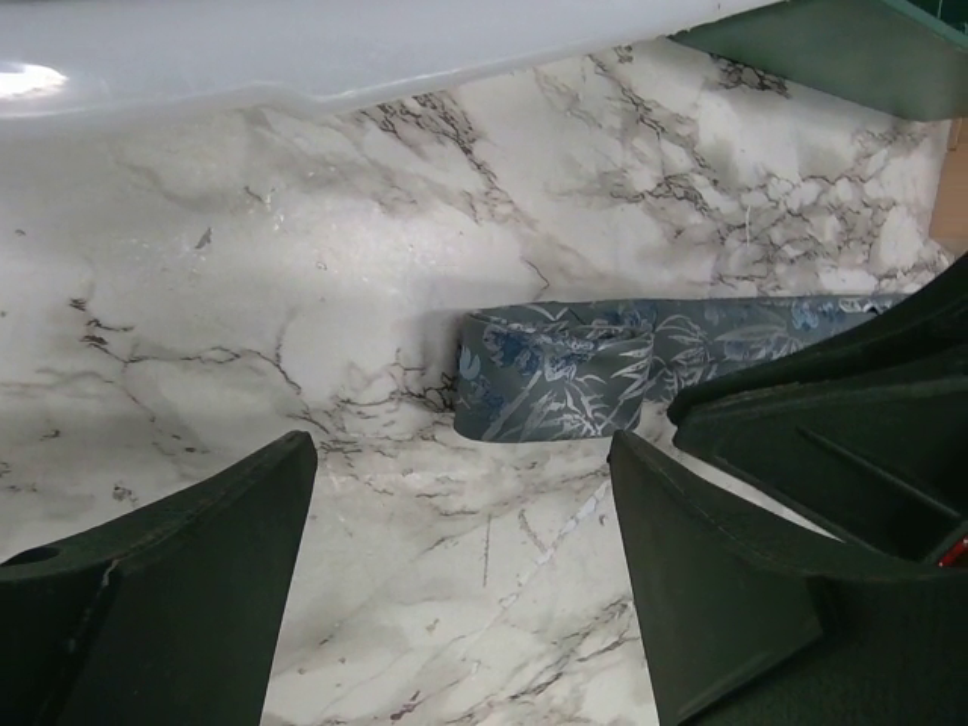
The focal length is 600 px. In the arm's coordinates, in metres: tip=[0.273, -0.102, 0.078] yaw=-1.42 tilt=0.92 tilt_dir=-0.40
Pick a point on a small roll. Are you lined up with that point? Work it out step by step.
Small roll: pixel (552, 375)
Spot straight below the gripper: (358, 405)
Error right in the picture ≈ 0.048 m
Error up in the picture ≈ 0.012 m
Picture right, in the arm's axes = (cos(yaw), sin(yaw)) = (cos(-1.42), sin(-1.42)) = (0.150, -0.989)
Picture up, in the arm's axes = (-sin(yaw), cos(yaw)) = (0.989, 0.150)
Move = error right * picture right + error up * picture up = 0.048 * (0.150, -0.989) + 0.012 * (0.989, 0.150) = (0.019, -0.046) m
New position = tip + move = (0.273, -0.102) + (0.019, -0.046) = (0.292, -0.148) m
Length of the move = sqrt(0.019^2 + (-0.046)^2) = 0.050 m
Lined up (within 0.02 m)? 0.050 >= 0.02, so no
